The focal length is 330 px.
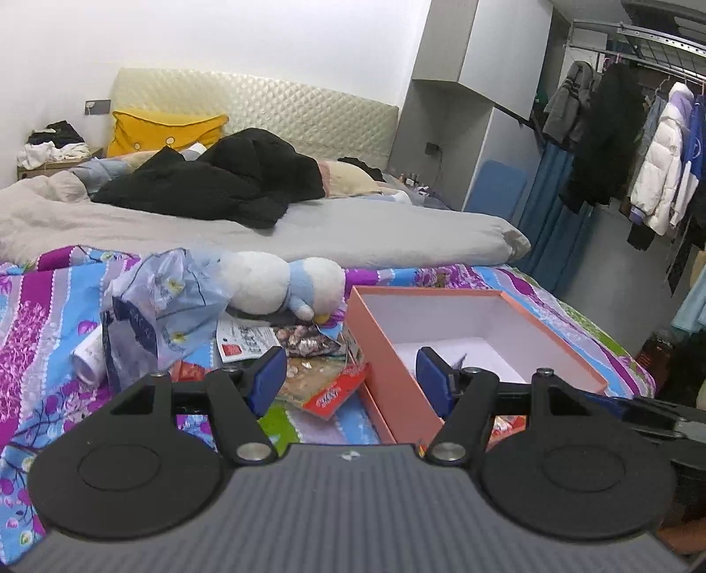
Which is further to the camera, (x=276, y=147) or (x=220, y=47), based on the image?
(x=220, y=47)

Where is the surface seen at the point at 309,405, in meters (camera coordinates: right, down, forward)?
(-0.053, 0.161, 0.388)

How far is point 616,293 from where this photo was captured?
5.945 feet

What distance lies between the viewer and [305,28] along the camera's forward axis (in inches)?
62.46

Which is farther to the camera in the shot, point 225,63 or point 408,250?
point 225,63

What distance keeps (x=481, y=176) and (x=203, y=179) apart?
5.813ft

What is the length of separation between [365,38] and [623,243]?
7.418 feet

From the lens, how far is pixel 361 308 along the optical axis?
1.530 feet

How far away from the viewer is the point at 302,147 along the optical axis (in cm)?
187.6

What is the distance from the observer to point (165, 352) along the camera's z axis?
0.416 m

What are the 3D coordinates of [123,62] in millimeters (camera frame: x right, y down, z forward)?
(-1314, -1232, 1242)

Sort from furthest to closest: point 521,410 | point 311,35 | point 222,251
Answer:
point 311,35
point 222,251
point 521,410

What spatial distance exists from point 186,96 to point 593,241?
112.56 inches

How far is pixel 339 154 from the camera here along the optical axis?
6.561ft

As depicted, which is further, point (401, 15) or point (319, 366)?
point (401, 15)

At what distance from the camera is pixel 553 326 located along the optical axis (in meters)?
0.790

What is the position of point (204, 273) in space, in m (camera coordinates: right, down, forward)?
(-0.239, -0.005, 0.497)

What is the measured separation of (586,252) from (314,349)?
241.2cm

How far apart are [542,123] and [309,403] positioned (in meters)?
2.530

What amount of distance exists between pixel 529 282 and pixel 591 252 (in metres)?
1.521

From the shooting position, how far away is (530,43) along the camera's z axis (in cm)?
158.8

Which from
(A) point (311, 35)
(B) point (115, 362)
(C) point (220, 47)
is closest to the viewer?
(B) point (115, 362)

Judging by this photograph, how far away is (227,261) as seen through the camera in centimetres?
51.4
